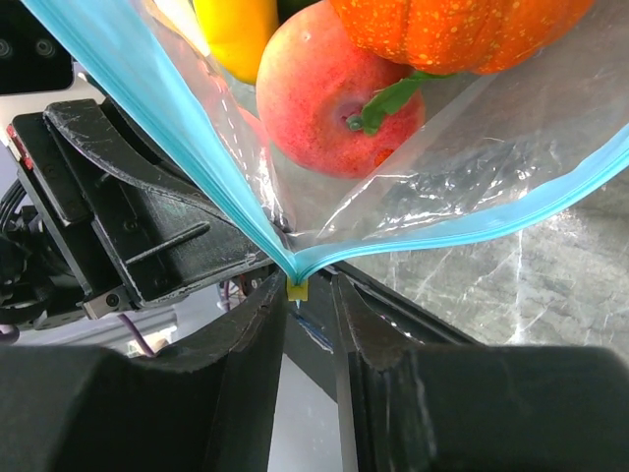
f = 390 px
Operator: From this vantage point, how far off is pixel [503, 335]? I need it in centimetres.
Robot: Roughly 22.1 centimetres
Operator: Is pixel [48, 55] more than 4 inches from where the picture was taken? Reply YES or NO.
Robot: YES
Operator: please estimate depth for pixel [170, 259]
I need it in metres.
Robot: Roughly 0.183 metres
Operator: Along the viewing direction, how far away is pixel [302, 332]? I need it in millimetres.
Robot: Roughly 389 millimetres
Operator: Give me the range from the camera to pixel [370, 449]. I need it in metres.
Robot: Roughly 0.062 metres
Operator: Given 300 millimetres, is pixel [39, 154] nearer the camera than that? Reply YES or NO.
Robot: YES
